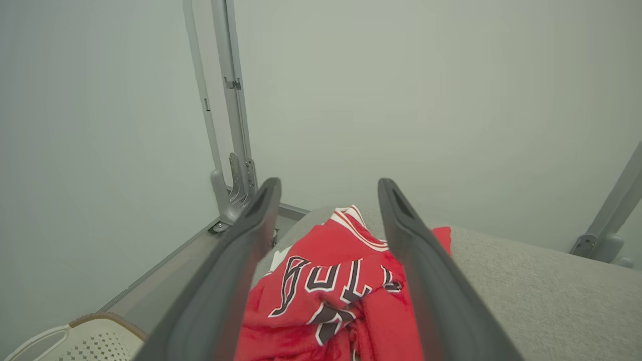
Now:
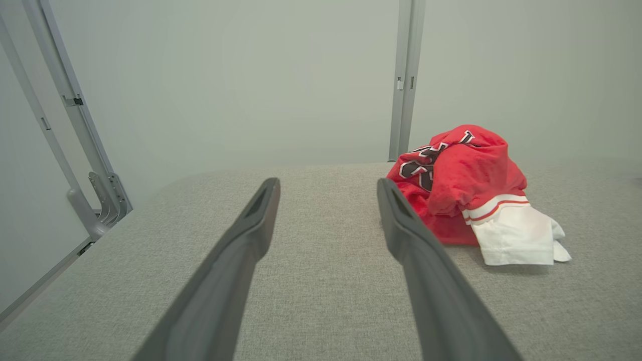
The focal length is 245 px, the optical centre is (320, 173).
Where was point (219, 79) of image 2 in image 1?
[386, 84]
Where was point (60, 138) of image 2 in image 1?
[215, 119]
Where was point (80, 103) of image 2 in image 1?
[238, 87]
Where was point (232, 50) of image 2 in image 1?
[415, 50]
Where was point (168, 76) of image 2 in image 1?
[329, 73]
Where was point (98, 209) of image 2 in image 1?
[230, 187]
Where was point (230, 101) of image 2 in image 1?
[391, 111]
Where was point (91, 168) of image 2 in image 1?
[233, 150]
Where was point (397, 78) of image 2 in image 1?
out of view
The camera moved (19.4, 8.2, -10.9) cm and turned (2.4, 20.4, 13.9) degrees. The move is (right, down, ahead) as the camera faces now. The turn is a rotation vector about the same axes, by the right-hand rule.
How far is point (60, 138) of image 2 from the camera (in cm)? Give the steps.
In image 1: (215, 119)
Lens distortion: too large to triangulate
Depth by eye ≈ 70.5 cm
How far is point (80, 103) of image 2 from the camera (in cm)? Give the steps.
In image 1: (238, 87)
Lens distortion: too large to triangulate
Depth by eye ≈ 74.3 cm
